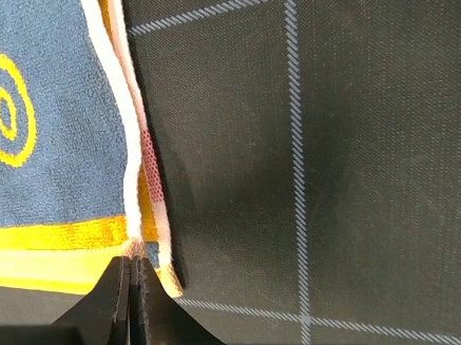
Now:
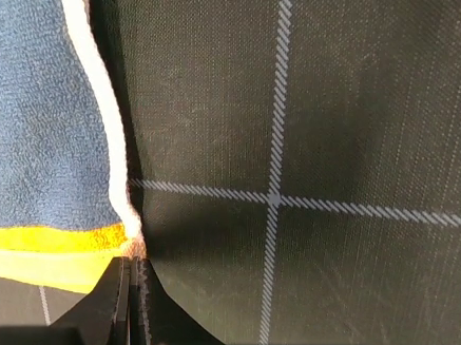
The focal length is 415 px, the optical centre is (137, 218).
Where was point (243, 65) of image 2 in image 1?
[270, 220]
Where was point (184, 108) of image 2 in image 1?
[224, 248]
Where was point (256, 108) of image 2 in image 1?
[284, 251]
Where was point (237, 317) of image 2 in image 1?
out of view
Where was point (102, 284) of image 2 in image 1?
on the gripper
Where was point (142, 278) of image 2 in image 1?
on the gripper
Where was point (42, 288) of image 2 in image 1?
out of view
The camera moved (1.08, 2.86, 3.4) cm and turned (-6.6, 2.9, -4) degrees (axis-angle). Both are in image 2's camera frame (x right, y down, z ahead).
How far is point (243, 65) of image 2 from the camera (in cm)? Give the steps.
In image 1: (270, 220)
Lens distortion: small
With the camera's turn undone = (270, 220) rotated by (6.6, -2.9, 4) degrees = (249, 181)
Disparity in y = 181 − 65 = 116 px
Pixels from centre = 181 − 218 = -37 px
Depth = (focal length × move down − pixels from centre × move ahead) ÷ disparity = (415 × 2.86 − (-37) × 3.4) ÷ 116 = (1186.9 − (-125.8)) ÷ 116 = 1312.7 ÷ 116 = 11.3 cm
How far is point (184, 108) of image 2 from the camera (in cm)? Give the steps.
In image 1: (224, 248)
Lens distortion: small
With the camera's turn undone = (224, 248) rotated by (6.6, -2.9, 4) degrees = (201, 205)
Disparity in y = 205 − 108 = 97 px
Pixels from centre = 205 − 218 = -13 px
Depth = (focal length × move down − pixels from centre × move ahead) ÷ disparity = (415 × 2.86 − (-13) × 3.4) ÷ 97 = (1186.9 − (-44.2)) ÷ 97 = 1231.1 ÷ 97 = 12.7 cm
